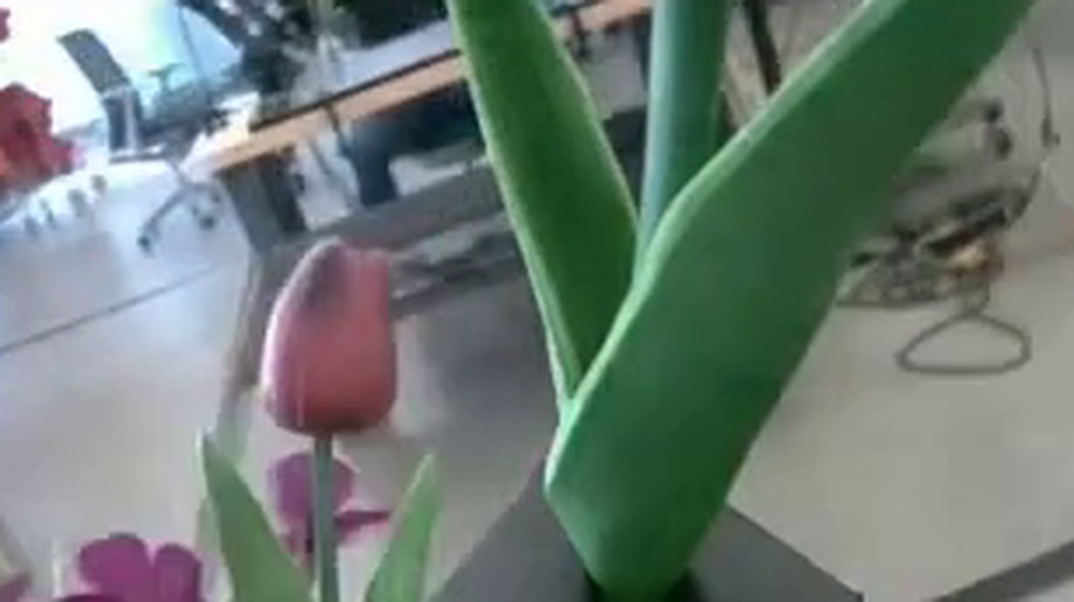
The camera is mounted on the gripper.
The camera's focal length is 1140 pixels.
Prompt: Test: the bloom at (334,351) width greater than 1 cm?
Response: Yes

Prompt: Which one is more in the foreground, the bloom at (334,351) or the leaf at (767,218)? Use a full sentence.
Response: Looking at the bloom at (334,351) and the leaf at (767,218), the camera sits closer to the leaf.

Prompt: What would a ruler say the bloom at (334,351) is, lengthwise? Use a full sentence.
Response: From one end to the other, the bloom at (334,351) is roughly 4.4 cm.

